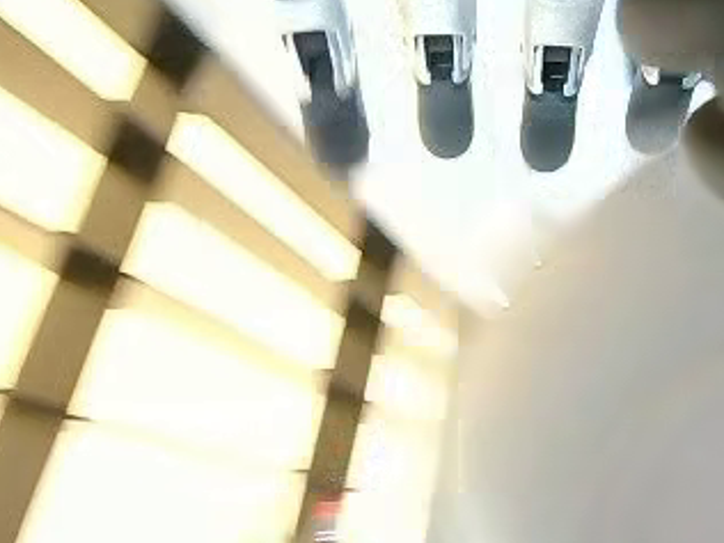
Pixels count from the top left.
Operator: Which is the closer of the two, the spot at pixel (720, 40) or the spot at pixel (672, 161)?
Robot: The spot at pixel (720, 40).
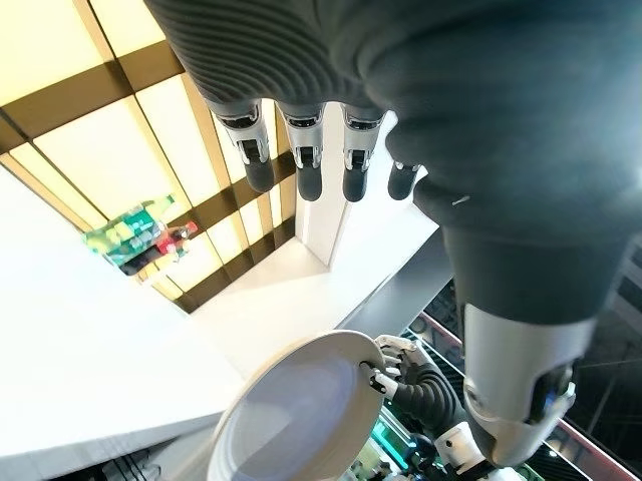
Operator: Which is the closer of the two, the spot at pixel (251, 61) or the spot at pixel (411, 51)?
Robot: The spot at pixel (411, 51).
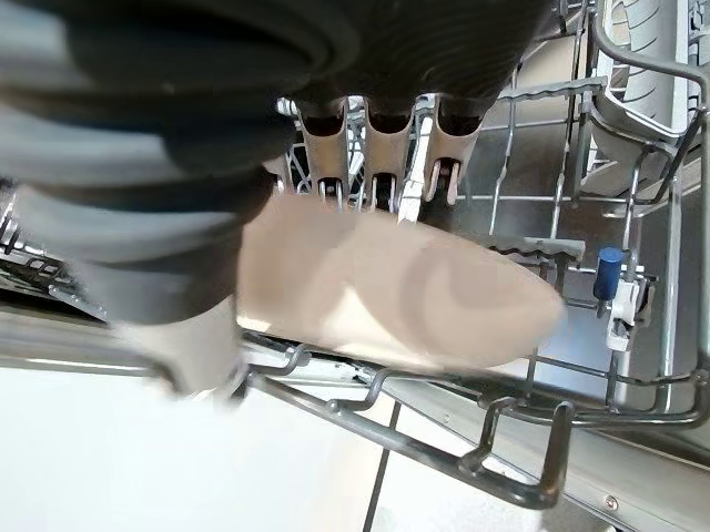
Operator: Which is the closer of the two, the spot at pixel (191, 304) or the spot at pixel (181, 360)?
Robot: The spot at pixel (191, 304).
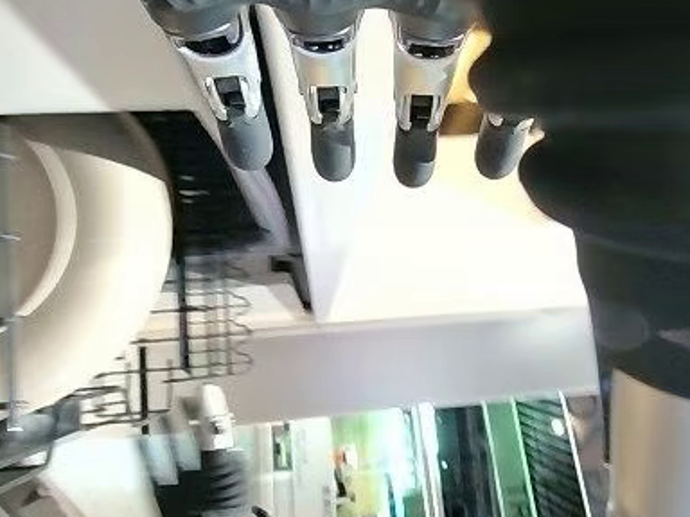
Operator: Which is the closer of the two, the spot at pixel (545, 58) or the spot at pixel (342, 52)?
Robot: The spot at pixel (545, 58).
